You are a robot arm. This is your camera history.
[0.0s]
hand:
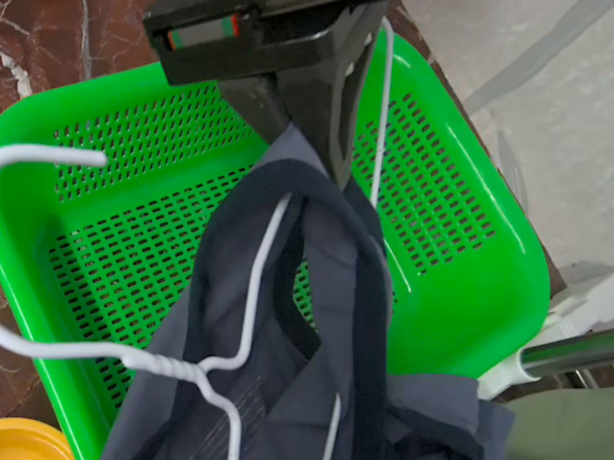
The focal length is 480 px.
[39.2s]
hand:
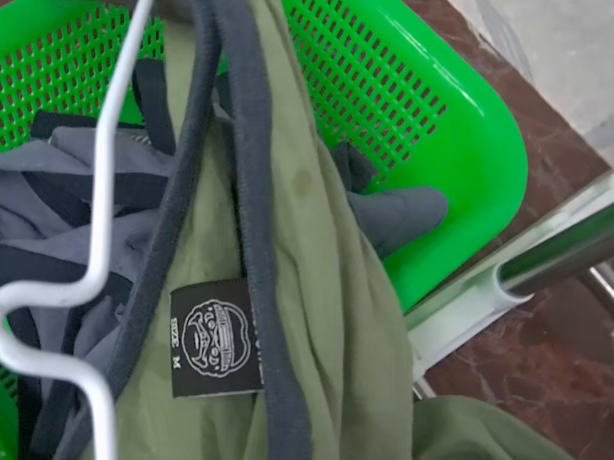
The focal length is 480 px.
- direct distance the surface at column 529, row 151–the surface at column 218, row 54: 38.5 cm
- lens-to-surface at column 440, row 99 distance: 35.2 cm
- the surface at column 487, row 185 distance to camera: 32.4 cm
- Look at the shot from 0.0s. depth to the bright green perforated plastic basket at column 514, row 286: 42.9 cm
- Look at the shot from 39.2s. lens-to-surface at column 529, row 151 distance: 48.6 cm
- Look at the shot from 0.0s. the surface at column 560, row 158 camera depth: 62.3 cm
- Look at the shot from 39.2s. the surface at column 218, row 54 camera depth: 15.5 cm
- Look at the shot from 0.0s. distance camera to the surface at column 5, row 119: 24.6 cm
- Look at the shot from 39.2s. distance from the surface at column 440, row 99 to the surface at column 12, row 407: 32.1 cm
